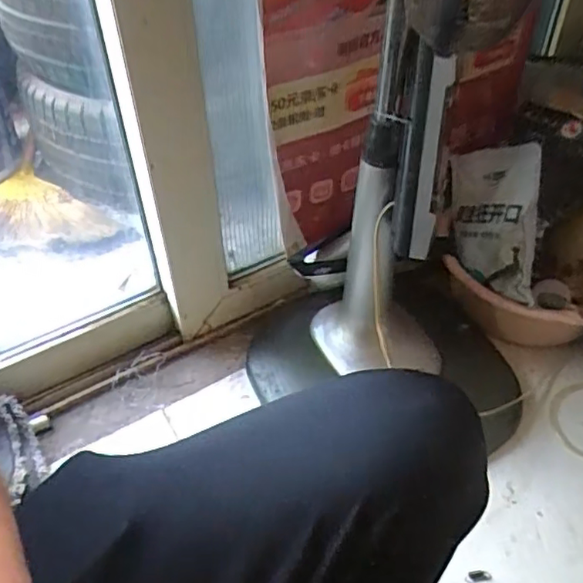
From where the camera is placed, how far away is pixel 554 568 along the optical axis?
74.5 centimetres

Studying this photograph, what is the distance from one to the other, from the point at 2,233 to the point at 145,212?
50.2cm

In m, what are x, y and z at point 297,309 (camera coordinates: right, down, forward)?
(0.010, 0.030, 1.009)

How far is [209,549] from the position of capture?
0.33 meters

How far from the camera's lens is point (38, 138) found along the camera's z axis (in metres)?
1.08

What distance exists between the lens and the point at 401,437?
34.0 centimetres

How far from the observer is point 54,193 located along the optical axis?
4.045 feet

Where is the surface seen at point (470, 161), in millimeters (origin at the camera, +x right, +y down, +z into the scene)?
(278, -203, 935)

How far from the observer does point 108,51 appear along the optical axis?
2.004 feet

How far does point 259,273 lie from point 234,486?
64.8 centimetres

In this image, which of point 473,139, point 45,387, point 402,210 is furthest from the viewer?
point 473,139

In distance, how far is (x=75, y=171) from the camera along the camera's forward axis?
3.832ft

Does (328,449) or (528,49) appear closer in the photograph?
(328,449)

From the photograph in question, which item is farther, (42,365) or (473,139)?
(473,139)

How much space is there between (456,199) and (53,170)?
2.565ft

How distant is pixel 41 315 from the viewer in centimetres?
121.2

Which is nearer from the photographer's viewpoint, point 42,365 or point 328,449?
point 328,449

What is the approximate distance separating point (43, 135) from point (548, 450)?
0.99m

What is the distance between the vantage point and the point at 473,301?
90.9 centimetres

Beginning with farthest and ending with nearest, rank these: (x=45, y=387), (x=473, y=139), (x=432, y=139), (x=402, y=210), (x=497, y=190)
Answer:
(x=473, y=139)
(x=45, y=387)
(x=497, y=190)
(x=402, y=210)
(x=432, y=139)

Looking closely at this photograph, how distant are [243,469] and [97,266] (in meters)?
0.90

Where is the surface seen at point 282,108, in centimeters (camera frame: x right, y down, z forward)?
(-1.1, -23.5, 76.8)

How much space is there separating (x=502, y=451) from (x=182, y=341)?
0.53 meters
